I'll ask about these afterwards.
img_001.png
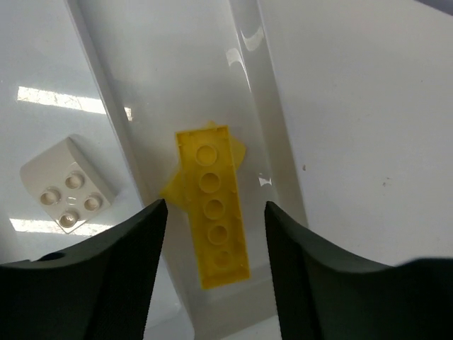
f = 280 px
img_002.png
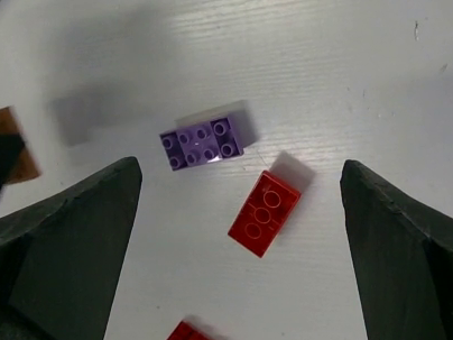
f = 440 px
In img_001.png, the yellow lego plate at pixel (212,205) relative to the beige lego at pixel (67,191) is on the right.
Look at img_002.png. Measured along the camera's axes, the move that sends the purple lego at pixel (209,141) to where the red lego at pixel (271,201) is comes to 4.6 cm right, 4.2 cm down and 0.8 cm back.
